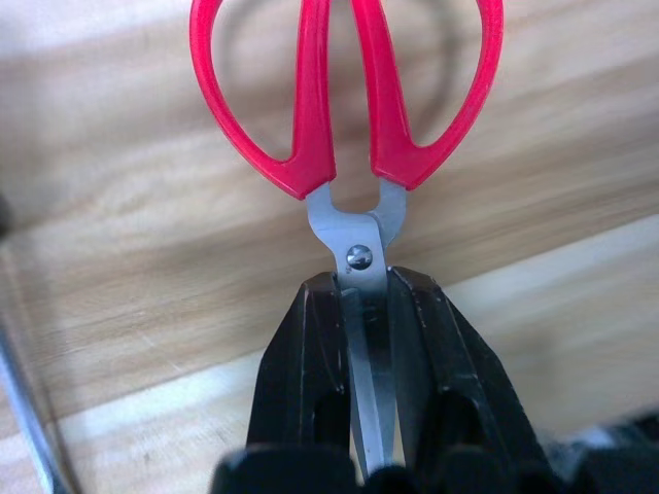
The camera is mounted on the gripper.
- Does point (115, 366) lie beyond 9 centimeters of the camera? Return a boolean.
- True
